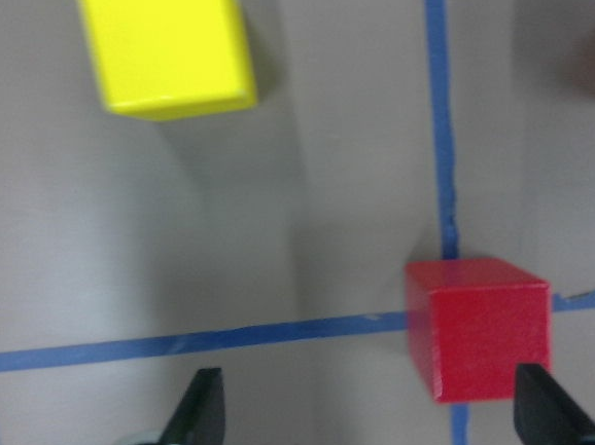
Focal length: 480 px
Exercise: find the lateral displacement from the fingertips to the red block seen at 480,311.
0.040 meters to the right, roughly.
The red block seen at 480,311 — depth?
Somewhere near 0.166 meters.
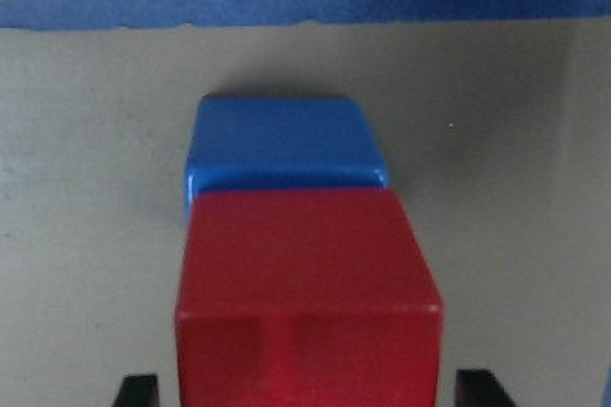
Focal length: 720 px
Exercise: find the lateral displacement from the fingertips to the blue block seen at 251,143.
0.012 meters to the left, roughly.
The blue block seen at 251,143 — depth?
Somewhere near 0.185 meters.
